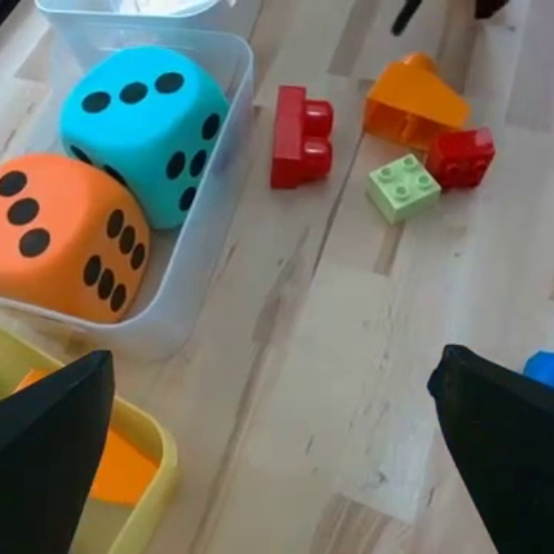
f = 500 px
Input: Measuring the orange block near (414, 106)'s sideways offset from the gripper along the camera's right-to-left axis, is it positive or negative?
Output: negative
Input: Which side of the red block near (305, 116) would I tap, left or right as seen in the image, to move it closer to the orange block near (414, 106)?
Output: left
